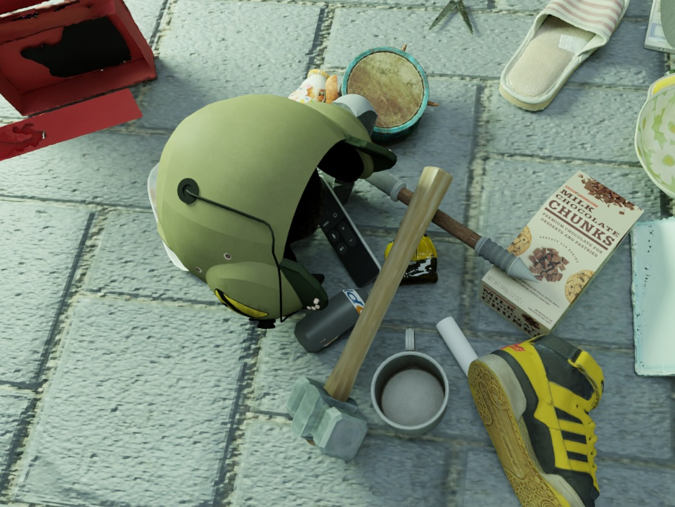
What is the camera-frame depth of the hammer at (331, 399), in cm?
70.0
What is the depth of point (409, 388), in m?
0.690
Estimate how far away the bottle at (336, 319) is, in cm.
77.3
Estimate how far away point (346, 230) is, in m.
0.801
